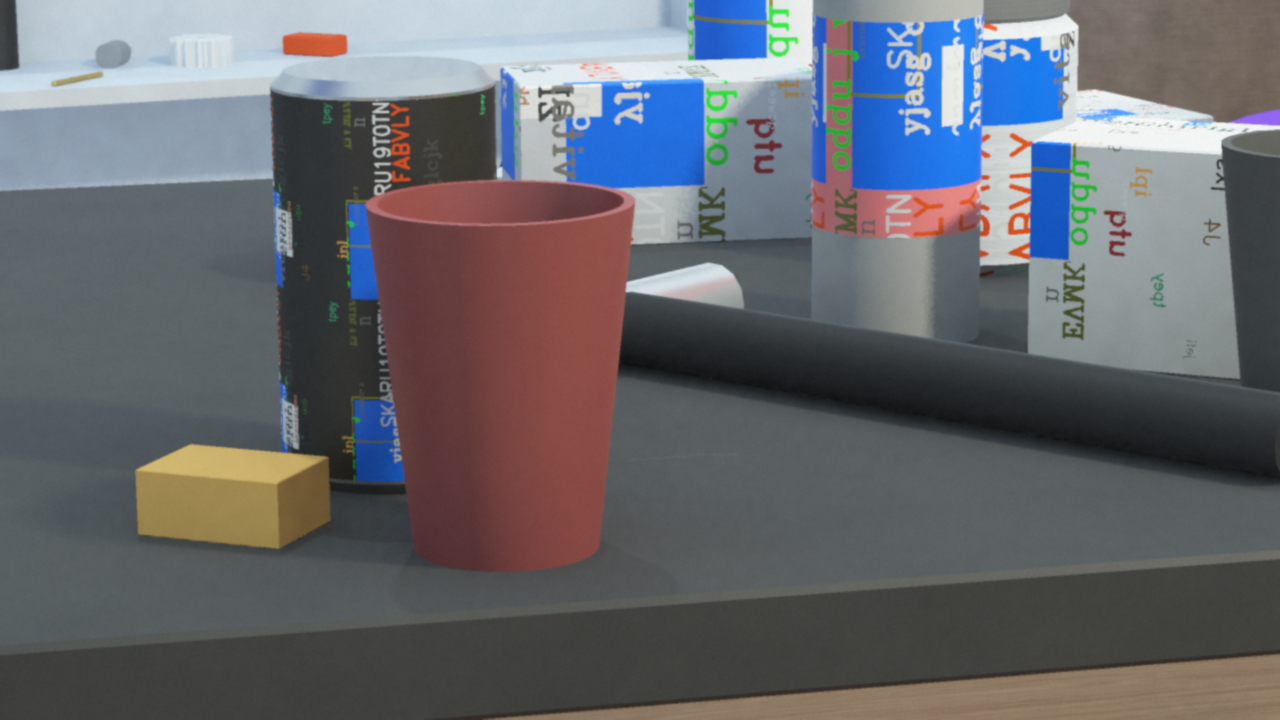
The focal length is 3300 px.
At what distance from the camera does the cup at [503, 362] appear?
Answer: Approximately 0.87 m
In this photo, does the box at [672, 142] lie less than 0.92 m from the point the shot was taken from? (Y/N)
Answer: N
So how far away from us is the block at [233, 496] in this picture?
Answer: Approximately 0.91 m
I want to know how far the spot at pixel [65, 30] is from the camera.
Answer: Approximately 2.81 m
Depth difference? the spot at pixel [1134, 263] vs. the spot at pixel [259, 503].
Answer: Approximately 0.20 m
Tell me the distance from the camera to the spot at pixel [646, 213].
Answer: Approximately 1.35 m
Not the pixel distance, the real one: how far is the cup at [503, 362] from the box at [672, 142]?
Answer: Approximately 0.49 m
